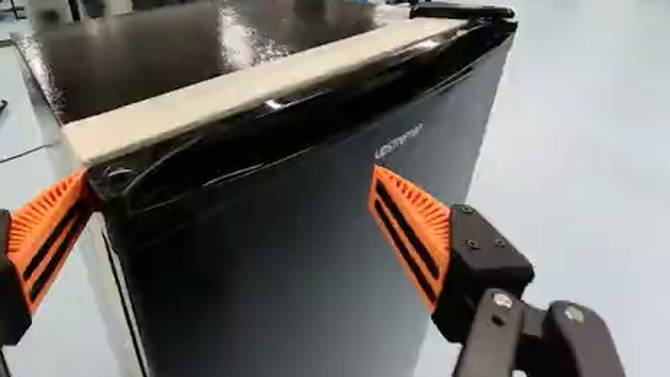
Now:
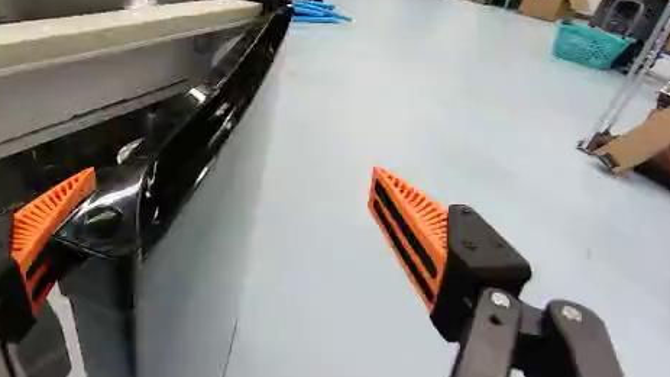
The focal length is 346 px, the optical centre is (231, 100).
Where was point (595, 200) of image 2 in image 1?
out of view
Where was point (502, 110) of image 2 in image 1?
out of view
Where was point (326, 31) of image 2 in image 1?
hidden
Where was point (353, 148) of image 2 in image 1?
[509, 177]
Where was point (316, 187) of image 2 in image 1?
hidden
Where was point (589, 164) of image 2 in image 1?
out of view
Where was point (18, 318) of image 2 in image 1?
on the gripper
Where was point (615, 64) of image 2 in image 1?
out of view
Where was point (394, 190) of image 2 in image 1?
on the gripper
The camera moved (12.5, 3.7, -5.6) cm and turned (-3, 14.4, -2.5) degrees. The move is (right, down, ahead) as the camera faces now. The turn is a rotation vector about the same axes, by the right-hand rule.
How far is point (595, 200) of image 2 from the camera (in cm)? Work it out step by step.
Same point in image 1: out of view, so can't triangulate
Estimated depth ~ 149.9 cm
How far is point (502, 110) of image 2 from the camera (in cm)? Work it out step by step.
Same point in image 1: out of view, so can't triangulate
Estimated depth ~ 220.8 cm
